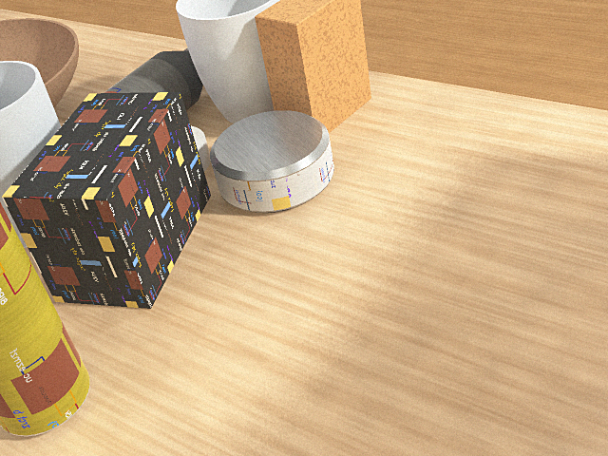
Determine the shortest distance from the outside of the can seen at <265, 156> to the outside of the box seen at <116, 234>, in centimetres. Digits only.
0.7
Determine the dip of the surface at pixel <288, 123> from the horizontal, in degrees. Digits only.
0
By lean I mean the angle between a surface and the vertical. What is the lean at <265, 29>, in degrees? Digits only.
0
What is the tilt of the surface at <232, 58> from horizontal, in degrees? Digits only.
86
